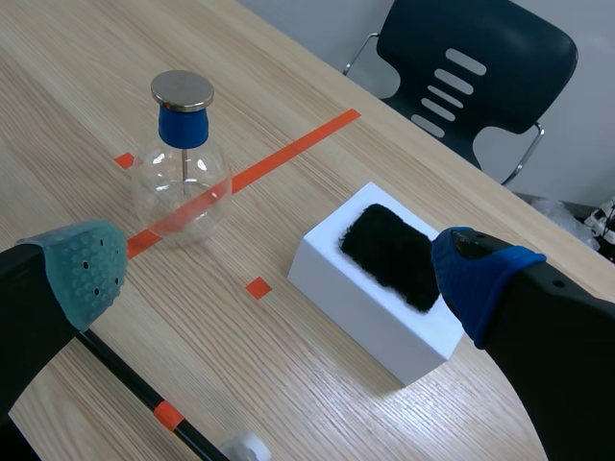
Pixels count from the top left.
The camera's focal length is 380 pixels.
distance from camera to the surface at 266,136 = 0.507 metres
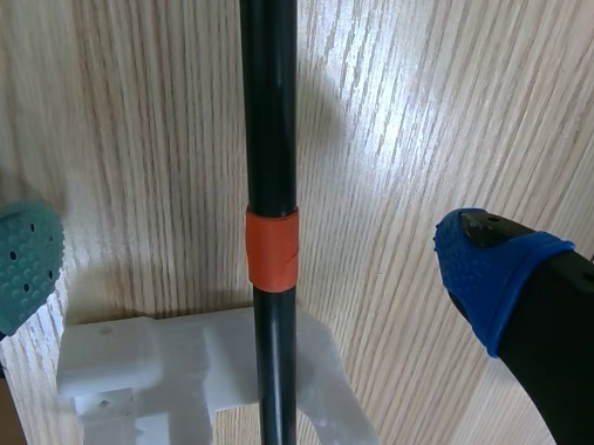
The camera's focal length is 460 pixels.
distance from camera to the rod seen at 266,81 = 0.084 metres
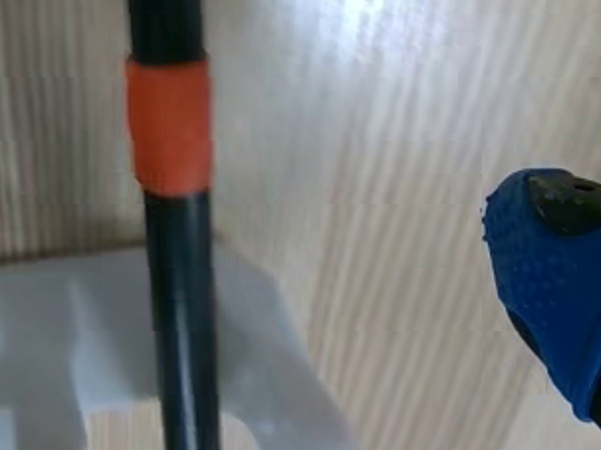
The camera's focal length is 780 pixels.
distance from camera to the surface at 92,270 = 0.153 metres
